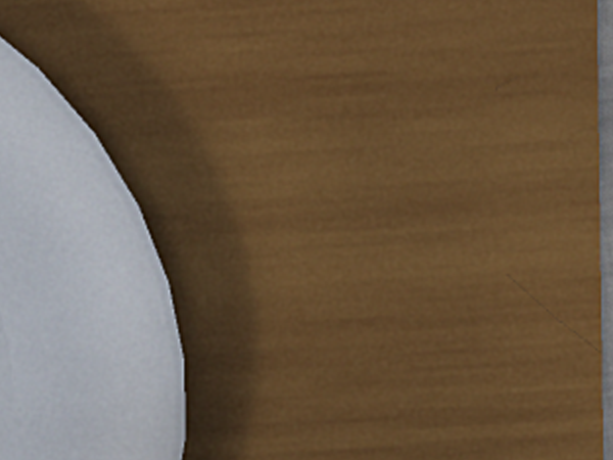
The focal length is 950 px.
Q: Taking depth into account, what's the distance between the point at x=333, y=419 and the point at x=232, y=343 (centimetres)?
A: around 3.5 centimetres
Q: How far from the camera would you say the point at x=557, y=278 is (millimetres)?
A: around 256 millimetres
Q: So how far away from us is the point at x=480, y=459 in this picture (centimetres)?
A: around 26.3 centimetres
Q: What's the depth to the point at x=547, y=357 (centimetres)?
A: around 25.9 centimetres
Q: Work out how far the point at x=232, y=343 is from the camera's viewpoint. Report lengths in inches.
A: around 10.2 inches
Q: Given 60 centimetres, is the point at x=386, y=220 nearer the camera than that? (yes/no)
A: yes
